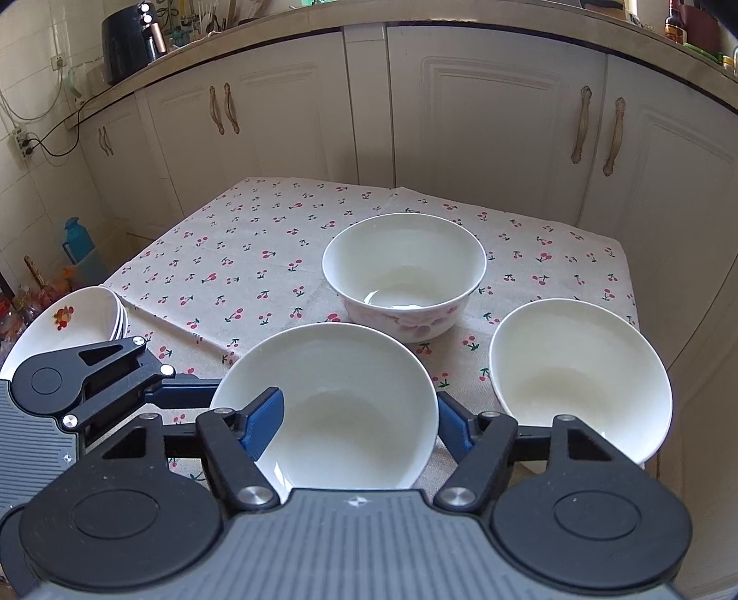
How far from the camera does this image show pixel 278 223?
389 millimetres

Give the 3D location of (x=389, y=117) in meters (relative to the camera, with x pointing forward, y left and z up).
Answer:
(0.572, -0.060, 0.378)

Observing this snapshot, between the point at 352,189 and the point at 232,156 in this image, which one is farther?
the point at 232,156

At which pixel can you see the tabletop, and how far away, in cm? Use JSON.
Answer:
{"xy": [240, 258], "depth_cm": 34.5}

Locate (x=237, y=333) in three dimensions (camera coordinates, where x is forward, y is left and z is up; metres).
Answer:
(0.265, 0.097, -0.014)

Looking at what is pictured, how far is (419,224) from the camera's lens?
10.25 inches

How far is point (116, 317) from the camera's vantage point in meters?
0.23

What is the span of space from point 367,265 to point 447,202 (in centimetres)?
17.3

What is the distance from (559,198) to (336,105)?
0.47 metres

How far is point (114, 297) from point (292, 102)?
0.59 metres

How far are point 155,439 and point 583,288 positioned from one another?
319mm

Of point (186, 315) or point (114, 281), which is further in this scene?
point (114, 281)

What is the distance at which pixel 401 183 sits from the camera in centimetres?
66.7

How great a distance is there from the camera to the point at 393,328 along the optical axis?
211 millimetres

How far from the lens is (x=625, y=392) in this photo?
6.05 inches

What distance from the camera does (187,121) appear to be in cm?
79.2

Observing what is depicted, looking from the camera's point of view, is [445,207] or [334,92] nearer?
[445,207]

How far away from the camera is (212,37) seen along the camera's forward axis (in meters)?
0.53
